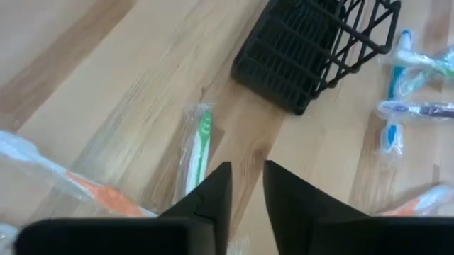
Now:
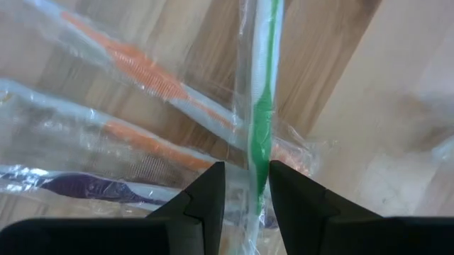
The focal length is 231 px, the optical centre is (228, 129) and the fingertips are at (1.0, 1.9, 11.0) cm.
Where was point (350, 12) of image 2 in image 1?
[248, 163]
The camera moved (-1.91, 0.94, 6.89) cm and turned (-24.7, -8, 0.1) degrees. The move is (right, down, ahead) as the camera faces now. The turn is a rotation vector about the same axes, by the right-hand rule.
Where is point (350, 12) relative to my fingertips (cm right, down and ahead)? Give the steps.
In image 1: (248, 163)
Lens distortion: small
Corrected for the turn = (248, 163) rotated by (24.7, 8, -0.1) degrees = (283, 61)
Shift in x = 283 - 350 = -67 px
Pixels from centre = 283 - 228 = 55 px
Depth = (focal length · move right - pixels from centre · move ahead) / shift = (231 · (-1.91) - 55 · 6.89) / (-67) = (-441.21 - 378.95) / (-67) = -820.16 / (-67) = 12.2 cm
Right of the camera = (x - centre x) · depth / focal length = (350 - 228) · 12.2 / 231 = 6.4 cm
Down from the camera = (y - centre y) · depth / focal length = (12 - 129) · 12.2 / 231 = -6.2 cm
Offset = (right, down, depth) - fingertips = (6.4, -6.2, 12.2) - (1.0, 1.9, 11.0) = (5.4, -8.1, 1.2) cm
Between the fingers? no
